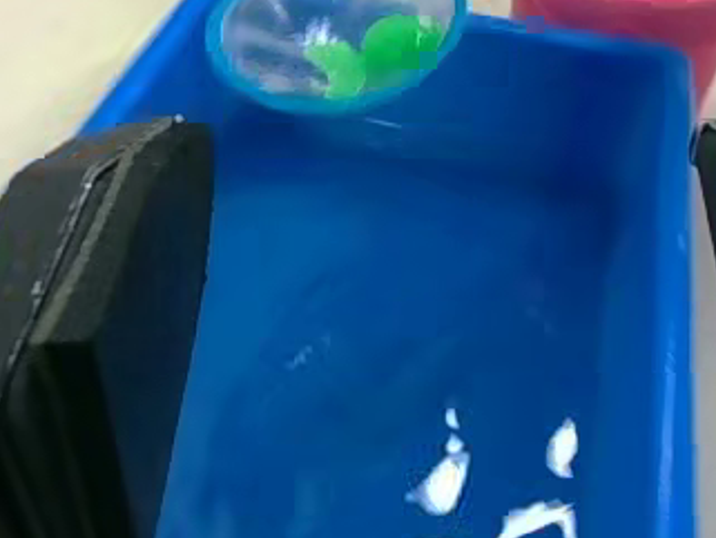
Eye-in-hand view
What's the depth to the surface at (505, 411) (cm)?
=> Estimated at 27.7 cm.
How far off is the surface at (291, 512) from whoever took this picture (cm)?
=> Somewhere near 25.7 cm.
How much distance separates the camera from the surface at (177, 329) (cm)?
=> The depth is 8.3 cm.
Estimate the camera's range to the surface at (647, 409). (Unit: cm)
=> The depth is 21.1 cm.
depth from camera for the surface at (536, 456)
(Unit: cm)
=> 26.6 cm or so.
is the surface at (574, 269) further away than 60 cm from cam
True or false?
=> False.
